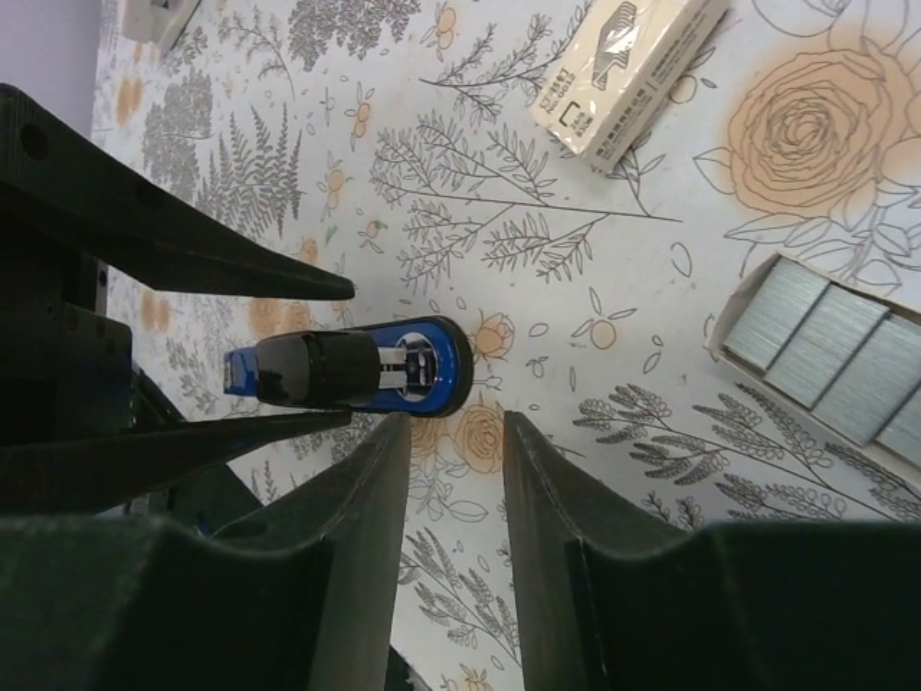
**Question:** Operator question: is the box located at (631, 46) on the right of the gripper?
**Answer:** yep

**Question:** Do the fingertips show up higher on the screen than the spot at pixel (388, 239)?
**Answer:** Nope.

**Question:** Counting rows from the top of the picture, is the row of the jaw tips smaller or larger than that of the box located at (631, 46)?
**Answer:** The row number is larger for the jaw tips.

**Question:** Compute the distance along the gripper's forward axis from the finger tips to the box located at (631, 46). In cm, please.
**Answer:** Around 8.2 cm to go.

